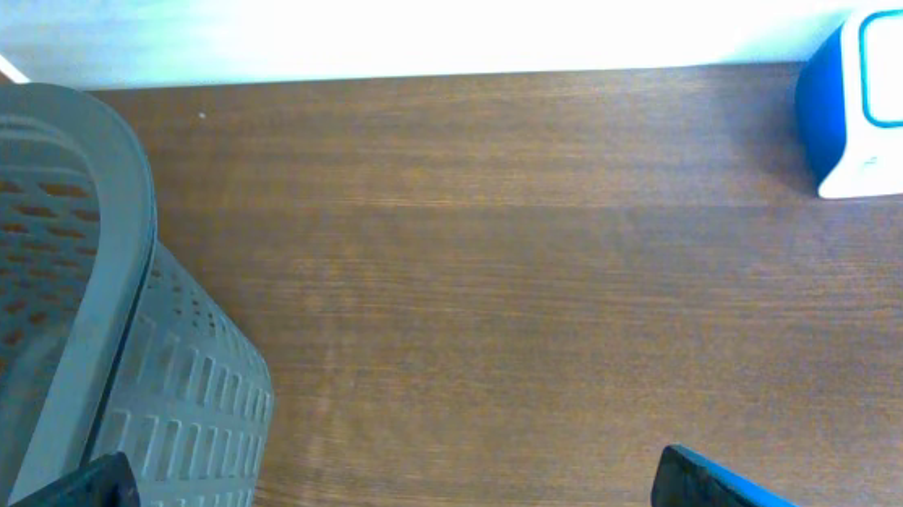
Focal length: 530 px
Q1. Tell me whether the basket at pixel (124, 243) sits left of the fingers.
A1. yes

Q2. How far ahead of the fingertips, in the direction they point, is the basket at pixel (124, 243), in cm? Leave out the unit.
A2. 9.7

